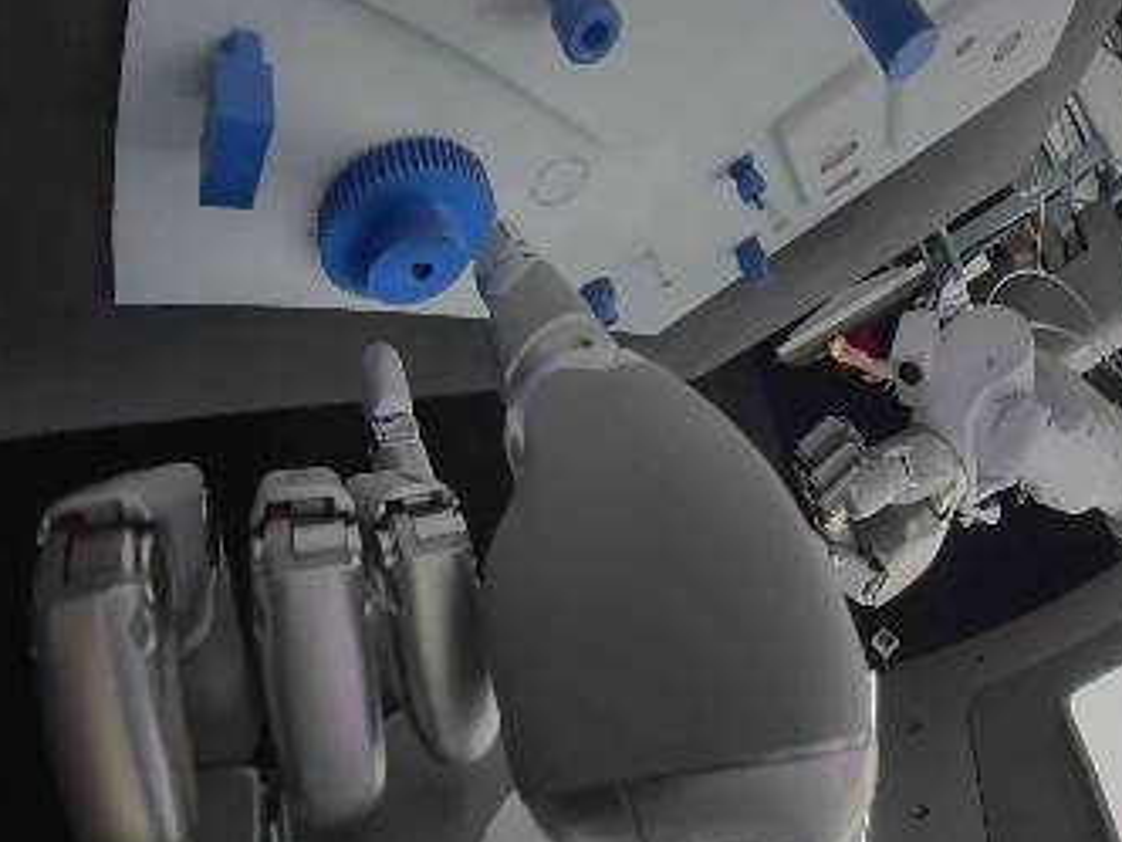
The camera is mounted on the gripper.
Input: Using depth, how far is the blue block at (238, 123) from the blue gear at (403, 221)?
1. 61 mm 2. 106 mm
Output: 1
Input: Give an estimate of the overall length of the blue block at (238, 123).
1. 17 mm 2. 10 mm 3. 52 mm 4. 30 mm
Output: 4
Input: Which one is deeper in the image, the blue block at (238, 123) or the blue gear at (403, 221)?
1. the blue gear 2. the blue block
Output: 1
